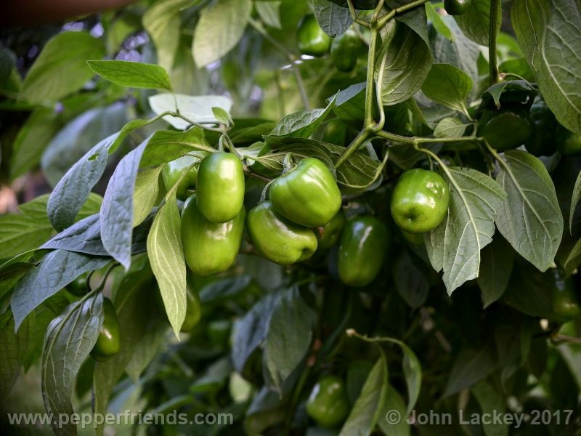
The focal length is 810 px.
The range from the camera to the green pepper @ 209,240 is 0.484 m.
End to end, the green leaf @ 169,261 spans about 0.086 m.
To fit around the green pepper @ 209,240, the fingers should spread 0.043 m.
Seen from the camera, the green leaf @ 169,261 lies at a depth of 0.484 m.
